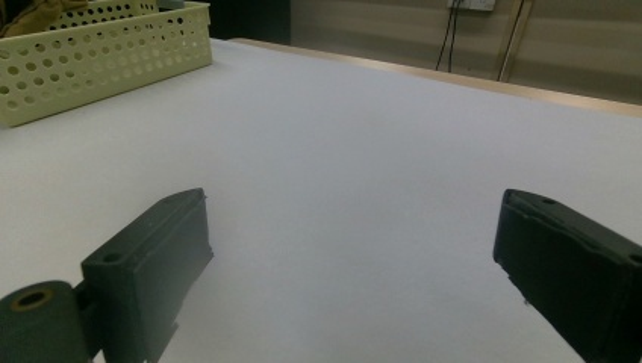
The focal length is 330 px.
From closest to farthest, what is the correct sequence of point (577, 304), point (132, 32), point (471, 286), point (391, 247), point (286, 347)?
point (577, 304) < point (286, 347) < point (471, 286) < point (391, 247) < point (132, 32)

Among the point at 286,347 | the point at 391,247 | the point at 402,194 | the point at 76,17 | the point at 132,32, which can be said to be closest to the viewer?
the point at 286,347

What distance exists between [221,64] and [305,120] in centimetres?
23.3

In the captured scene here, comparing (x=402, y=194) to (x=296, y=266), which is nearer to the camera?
(x=296, y=266)

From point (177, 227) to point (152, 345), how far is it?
2.4cm

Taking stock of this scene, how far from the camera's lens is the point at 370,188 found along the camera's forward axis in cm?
24.8

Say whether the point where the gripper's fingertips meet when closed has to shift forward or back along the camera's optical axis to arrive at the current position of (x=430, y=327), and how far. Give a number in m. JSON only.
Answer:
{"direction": "forward", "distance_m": 0.048}

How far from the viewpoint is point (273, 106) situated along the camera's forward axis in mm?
369

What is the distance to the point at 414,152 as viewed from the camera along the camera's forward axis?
11.32 inches

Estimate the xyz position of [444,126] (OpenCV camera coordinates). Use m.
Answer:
(0.122, -0.054, 0.323)

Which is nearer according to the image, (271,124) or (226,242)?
(226,242)

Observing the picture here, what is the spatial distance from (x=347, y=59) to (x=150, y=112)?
0.34 m

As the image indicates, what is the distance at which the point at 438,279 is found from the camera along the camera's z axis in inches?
7.19

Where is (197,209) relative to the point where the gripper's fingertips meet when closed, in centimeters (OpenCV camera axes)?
(-4.0, 0.1, -3.0)

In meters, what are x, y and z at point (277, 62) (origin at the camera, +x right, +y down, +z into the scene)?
(-0.064, -0.179, 0.496)

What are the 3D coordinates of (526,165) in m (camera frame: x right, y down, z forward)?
(0.168, -0.013, 0.267)

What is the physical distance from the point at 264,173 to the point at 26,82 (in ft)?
0.91

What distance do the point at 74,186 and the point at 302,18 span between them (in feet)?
5.32

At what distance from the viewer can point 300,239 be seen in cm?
20.9

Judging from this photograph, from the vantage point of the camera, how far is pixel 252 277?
187 mm

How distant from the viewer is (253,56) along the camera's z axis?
1.712 feet

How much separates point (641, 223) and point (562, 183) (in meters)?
0.05

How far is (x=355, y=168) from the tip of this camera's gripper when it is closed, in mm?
159

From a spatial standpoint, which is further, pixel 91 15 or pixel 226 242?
pixel 91 15

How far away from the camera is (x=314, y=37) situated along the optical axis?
1668mm

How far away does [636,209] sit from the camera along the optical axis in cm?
22.2

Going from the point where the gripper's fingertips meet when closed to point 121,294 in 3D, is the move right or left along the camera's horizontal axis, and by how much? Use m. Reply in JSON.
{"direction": "left", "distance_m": 0.044}
